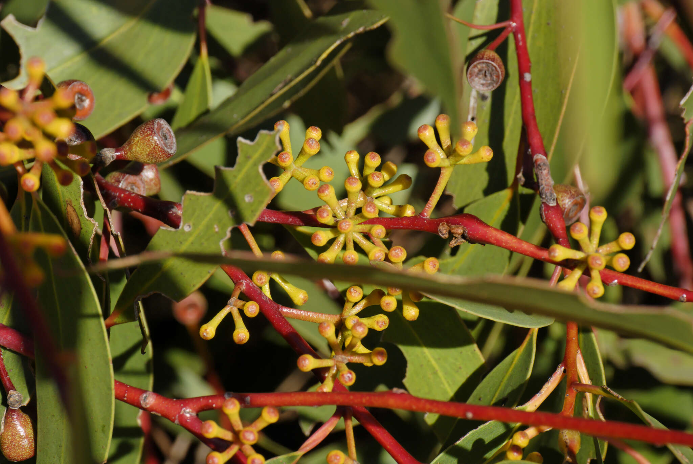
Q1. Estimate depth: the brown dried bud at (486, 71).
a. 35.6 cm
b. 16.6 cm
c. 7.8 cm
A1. b

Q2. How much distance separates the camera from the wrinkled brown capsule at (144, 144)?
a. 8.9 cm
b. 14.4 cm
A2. b

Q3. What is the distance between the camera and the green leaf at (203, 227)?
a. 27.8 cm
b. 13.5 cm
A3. b

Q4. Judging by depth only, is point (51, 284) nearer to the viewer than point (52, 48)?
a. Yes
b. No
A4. a

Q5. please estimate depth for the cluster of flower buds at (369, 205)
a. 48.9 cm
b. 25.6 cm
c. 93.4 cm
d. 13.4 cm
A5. d

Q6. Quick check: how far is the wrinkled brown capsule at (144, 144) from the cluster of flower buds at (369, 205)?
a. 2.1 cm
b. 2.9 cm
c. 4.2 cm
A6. c

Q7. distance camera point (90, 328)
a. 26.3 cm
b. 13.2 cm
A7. b

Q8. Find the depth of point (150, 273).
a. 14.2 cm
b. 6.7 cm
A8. a

